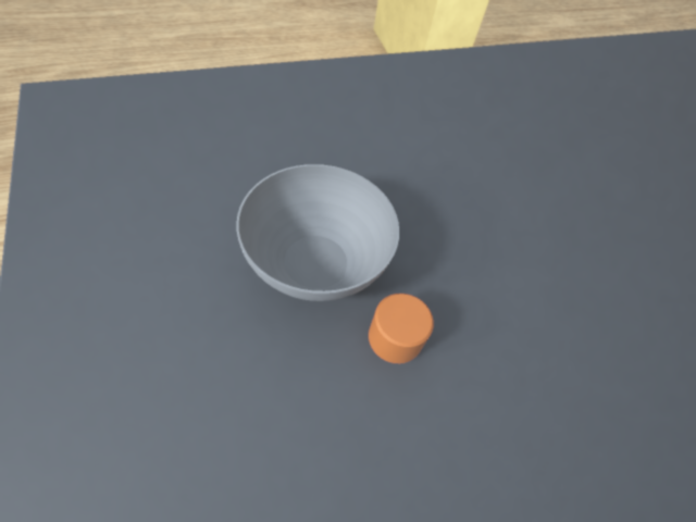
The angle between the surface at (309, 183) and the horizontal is 69°.
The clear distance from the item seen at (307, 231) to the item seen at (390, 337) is 0.012 m.
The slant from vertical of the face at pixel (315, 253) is 90°.
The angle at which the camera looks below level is 56°.
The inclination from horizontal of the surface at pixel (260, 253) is 52°.
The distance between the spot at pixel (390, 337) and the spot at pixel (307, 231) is 0.108 m.
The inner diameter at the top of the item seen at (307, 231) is 0.098 m.
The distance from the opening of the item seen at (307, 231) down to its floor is 0.044 m.
